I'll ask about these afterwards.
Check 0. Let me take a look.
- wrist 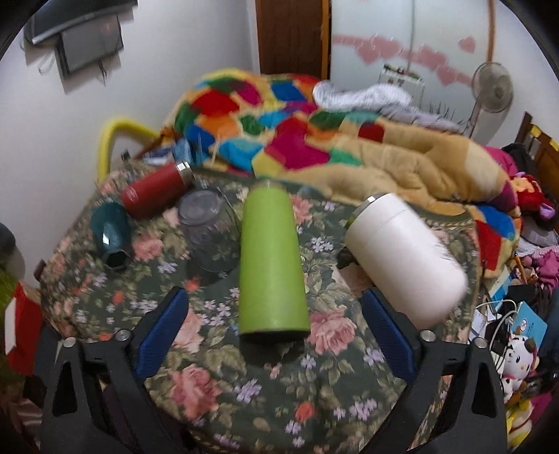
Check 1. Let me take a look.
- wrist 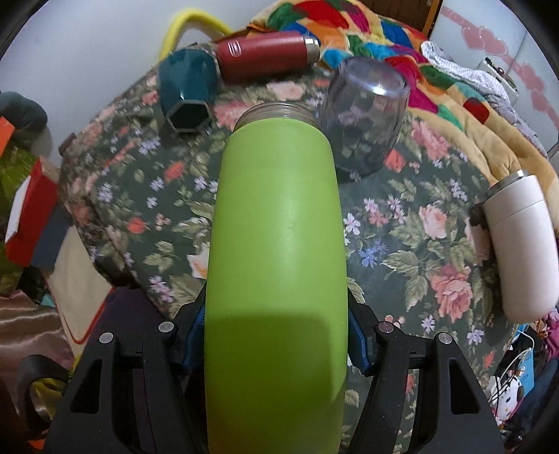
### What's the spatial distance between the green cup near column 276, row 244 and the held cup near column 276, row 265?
0.007 metres.

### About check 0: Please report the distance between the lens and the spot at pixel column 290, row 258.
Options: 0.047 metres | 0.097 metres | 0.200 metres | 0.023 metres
0.200 metres

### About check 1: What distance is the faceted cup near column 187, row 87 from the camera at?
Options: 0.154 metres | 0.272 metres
0.154 metres

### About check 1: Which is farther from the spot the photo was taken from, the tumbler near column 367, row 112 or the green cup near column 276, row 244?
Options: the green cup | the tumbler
the tumbler

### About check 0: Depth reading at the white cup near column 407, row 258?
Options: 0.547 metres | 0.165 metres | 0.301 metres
0.165 metres

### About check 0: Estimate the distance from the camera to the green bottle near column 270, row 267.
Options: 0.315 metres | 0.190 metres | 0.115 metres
0.190 metres

